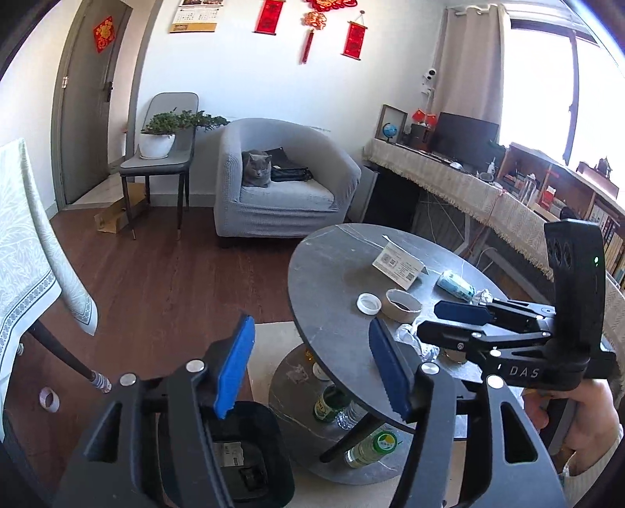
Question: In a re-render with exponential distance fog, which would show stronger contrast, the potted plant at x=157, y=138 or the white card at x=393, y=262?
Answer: the white card

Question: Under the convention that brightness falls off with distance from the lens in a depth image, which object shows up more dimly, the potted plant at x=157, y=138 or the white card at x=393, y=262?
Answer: the potted plant

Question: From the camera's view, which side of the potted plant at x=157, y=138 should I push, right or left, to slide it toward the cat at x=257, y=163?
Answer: left

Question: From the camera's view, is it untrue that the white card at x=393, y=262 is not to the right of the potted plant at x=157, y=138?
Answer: yes

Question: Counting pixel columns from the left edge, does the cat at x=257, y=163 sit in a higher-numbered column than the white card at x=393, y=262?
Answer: no

